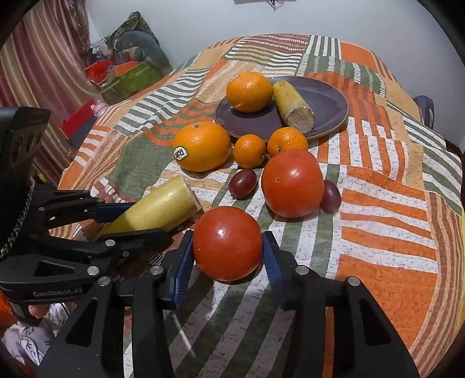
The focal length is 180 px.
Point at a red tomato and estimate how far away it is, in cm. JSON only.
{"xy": [226, 240], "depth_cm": 9.4}
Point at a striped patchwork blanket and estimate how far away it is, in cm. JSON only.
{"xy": [381, 184], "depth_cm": 12.7}
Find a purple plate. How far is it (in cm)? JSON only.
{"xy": [328, 104], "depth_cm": 19.9}
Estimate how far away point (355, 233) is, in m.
0.105
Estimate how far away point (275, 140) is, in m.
0.149
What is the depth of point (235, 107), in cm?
23.6
